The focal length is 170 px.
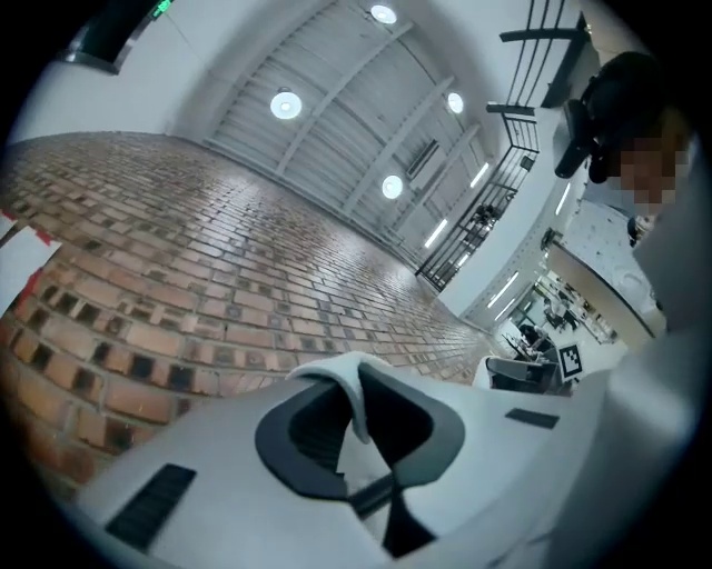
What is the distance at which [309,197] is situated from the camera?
3.551 metres

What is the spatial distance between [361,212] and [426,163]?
2470 millimetres

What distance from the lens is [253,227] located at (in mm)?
792

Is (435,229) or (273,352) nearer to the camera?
(273,352)

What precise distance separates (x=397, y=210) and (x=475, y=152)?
3860 millimetres

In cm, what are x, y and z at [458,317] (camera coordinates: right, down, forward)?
(207.1, 74.0, 300.1)

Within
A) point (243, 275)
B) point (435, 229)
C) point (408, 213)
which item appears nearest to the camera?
point (243, 275)

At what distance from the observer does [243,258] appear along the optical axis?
1.808 feet

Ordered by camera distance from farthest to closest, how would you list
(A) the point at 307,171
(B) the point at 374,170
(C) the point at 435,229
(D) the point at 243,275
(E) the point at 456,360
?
1. (C) the point at 435,229
2. (B) the point at 374,170
3. (A) the point at 307,171
4. (E) the point at 456,360
5. (D) the point at 243,275

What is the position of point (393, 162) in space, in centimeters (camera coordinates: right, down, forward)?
(104.8, -324.5, 400.5)

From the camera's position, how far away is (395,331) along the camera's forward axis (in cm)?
85.1

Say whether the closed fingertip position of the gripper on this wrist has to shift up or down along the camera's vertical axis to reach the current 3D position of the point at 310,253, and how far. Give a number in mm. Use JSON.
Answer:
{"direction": "up", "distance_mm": 215}

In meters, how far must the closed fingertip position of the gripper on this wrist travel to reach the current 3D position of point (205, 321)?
0.391

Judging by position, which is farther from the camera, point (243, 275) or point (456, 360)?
point (456, 360)

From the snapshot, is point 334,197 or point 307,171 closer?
point 307,171

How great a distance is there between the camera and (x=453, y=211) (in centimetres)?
553.1

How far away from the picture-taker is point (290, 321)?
1.558ft

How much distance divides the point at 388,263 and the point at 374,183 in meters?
2.881

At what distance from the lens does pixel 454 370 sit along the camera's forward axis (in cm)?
90.9

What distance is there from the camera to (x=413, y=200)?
495.5 cm

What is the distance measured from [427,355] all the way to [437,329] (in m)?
0.626

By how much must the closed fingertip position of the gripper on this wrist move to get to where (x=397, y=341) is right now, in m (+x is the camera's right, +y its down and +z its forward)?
(0.201, 0.249, 0.672)

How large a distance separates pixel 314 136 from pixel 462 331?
15.769 ft

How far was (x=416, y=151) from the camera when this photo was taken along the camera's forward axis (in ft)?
13.060

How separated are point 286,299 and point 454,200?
6864 mm

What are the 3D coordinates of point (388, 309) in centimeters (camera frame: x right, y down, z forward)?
(21.7, 18.8, 105.9)

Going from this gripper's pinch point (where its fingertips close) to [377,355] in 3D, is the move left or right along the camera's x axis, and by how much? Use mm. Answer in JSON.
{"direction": "right", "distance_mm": 77}
